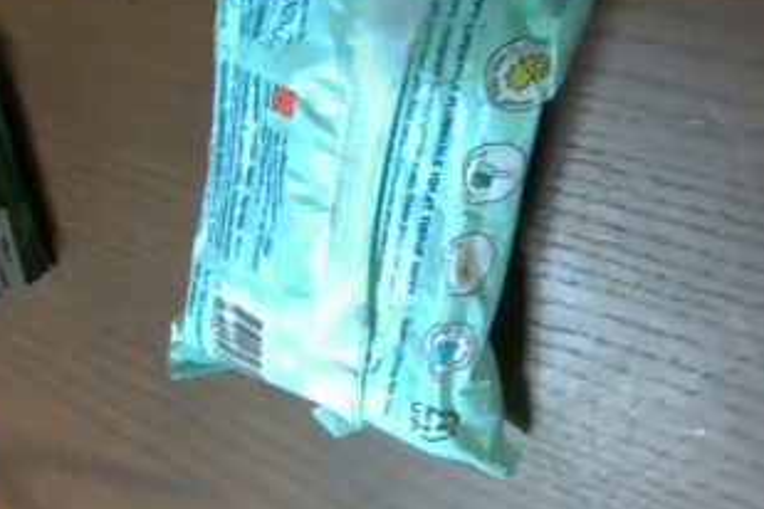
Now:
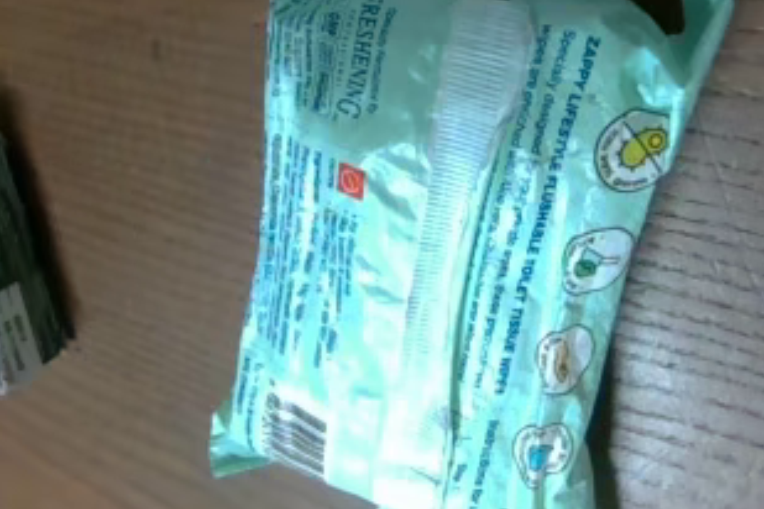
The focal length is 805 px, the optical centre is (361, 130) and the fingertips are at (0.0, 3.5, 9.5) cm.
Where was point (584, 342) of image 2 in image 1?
[485, 249]
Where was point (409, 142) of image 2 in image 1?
[331, 65]
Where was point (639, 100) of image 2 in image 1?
[526, 30]
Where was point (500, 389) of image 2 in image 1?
[411, 289]
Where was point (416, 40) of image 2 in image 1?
out of view
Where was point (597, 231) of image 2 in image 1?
[489, 145]
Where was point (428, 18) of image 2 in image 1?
out of view
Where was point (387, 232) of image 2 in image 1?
[314, 146]
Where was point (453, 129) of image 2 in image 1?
[369, 54]
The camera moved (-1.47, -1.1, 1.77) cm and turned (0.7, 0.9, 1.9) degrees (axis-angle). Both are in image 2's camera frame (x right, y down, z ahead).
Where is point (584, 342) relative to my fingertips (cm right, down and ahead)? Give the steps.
Same point in image 1: (485, 249)
Lens distortion: small
Corrected for the turn = (485, 249) rotated by (-0.7, -0.9, -1.9) degrees = (476, 255)
Parallax in x = 476 - 584 = -108 px
Pixels from centre = 476 - 361 = 115 px
Depth = (focal length × move right - pixels from centre × move ahead) / parallax = (805 × (-1.47) - 115 × 1.77) / (-108) = (-1183.35 - 203.55) / (-108) = -1386.9 / (-108) = 12.8 cm
Right of the camera = (x - centre x) × depth / focal length = (584 - 361) × 12.8 / 805 = 3.5 cm
Down from the camera = (y - centre y) × depth / focal length = (342 - 130) × 12.8 / 805 = 3.4 cm
Offset = (right, down, depth) - fingertips = (3.5, 3.4, 12.8) - (0.0, 3.5, 9.5) = (3.5, -0.1, 3.3) cm
Between the fingers? no
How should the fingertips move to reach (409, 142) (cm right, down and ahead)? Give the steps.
Same point in image 1: (331, 65)
Lens distortion: small
Corrected for the turn = (331, 65) rotated by (-0.7, -0.9, -1.9) degrees = (316, 76)
Parallax in x = 316 - 409 = -93 px
Pixels from centre = 316 - 361 = -45 px
Depth = (focal length × move right - pixels from centre × move ahead) / parallax = (805 × (-1.47) - (-45) × 1.77) / (-93) = (-1183.35 - (-79.65)) / (-93) = -1103.7 / (-93) = 11.9 cm
Right of the camera = (x - centre x) × depth / focal length = (409 - 361) × 11.9 / 805 = 0.7 cm
Down from the camera = (y - centre y) × depth / focal length = (142 - 130) × 11.9 / 805 = 0.2 cm
Offset = (right, down, depth) - fingertips = (0.7, 0.2, 11.9) - (0.0, 3.5, 9.5) = (0.7, -3.3, 2.4) cm
Between the fingers? no
